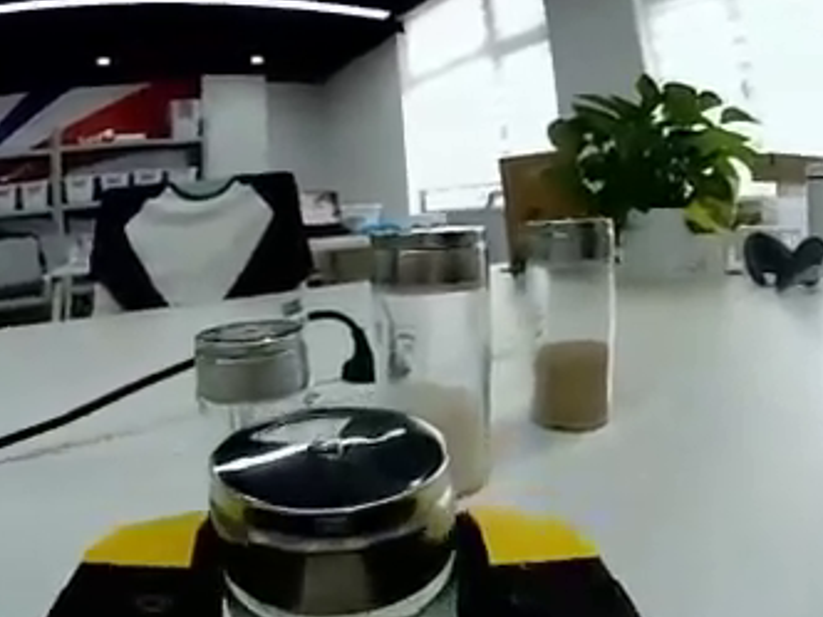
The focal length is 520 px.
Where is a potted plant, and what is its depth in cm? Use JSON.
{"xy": [660, 157], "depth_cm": 73.2}
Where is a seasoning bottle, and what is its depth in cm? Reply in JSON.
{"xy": [430, 273], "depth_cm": 21.2}
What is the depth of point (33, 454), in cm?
27.9
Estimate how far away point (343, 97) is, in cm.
503.8
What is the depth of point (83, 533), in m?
0.197
